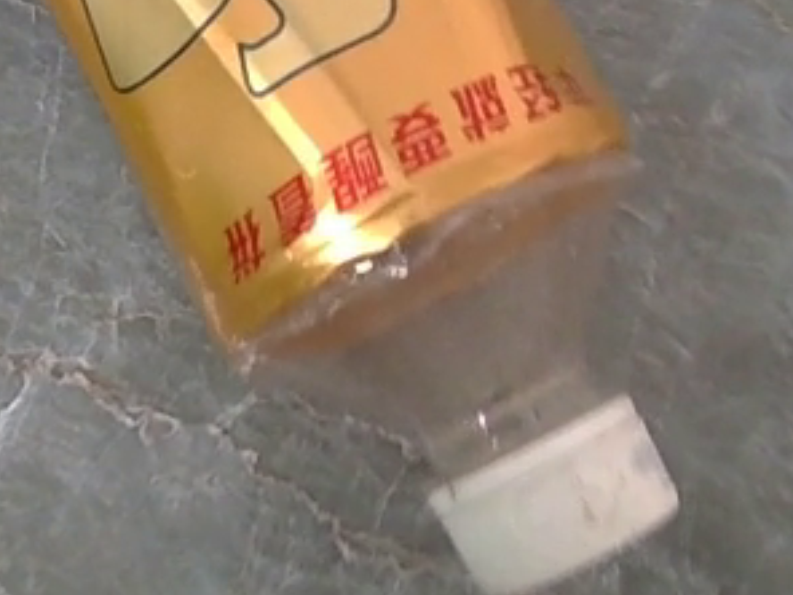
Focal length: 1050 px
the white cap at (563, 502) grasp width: 0.016m
